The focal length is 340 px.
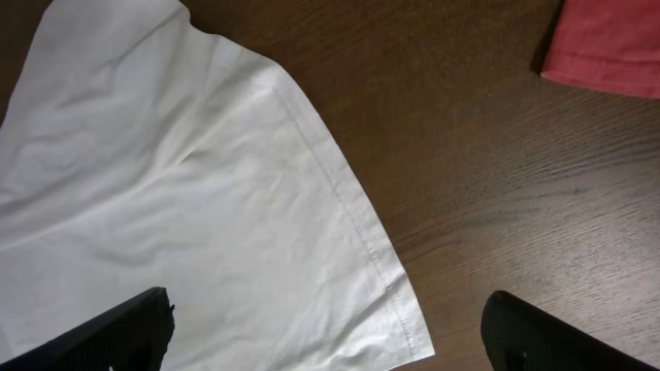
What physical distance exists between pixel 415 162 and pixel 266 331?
199 mm

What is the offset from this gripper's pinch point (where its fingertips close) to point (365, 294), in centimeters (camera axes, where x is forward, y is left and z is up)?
(18.6, -3.3, -5.7)

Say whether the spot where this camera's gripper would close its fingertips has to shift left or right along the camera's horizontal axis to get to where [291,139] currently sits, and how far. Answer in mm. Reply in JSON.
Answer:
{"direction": "left", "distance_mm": 28}

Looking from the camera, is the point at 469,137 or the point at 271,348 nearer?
the point at 469,137

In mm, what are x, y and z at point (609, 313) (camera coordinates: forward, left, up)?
(257, -219, -100)

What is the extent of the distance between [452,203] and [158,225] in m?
0.251

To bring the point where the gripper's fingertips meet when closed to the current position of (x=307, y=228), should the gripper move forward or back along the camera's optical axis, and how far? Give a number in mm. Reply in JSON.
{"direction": "forward", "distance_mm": 182}

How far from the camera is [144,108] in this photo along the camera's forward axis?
0.278m

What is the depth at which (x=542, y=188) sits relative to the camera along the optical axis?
0.805 ft

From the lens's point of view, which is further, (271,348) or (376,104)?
(271,348)

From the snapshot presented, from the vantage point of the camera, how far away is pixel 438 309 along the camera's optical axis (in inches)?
10.86

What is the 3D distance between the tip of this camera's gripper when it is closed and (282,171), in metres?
0.185

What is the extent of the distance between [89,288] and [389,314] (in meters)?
0.288

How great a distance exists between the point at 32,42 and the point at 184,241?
21.0cm

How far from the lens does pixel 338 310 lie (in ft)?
0.942

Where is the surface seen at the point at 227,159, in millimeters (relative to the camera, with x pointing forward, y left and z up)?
(275, 82, 21)

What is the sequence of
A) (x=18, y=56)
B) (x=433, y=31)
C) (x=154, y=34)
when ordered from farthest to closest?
(x=18, y=56) → (x=154, y=34) → (x=433, y=31)

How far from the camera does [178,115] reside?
27.5cm

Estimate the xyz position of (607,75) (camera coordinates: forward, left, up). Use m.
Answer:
(0.223, -0.189, 0.073)

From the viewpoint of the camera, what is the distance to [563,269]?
0.255m

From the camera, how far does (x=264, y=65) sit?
0.840ft

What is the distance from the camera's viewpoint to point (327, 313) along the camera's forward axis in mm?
289

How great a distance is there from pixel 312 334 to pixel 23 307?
0.302 m

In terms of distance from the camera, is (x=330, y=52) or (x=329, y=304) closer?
(x=330, y=52)

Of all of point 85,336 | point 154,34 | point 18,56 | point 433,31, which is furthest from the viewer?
point 18,56

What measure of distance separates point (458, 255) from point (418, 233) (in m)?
0.036

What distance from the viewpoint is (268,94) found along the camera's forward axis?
0.853 ft
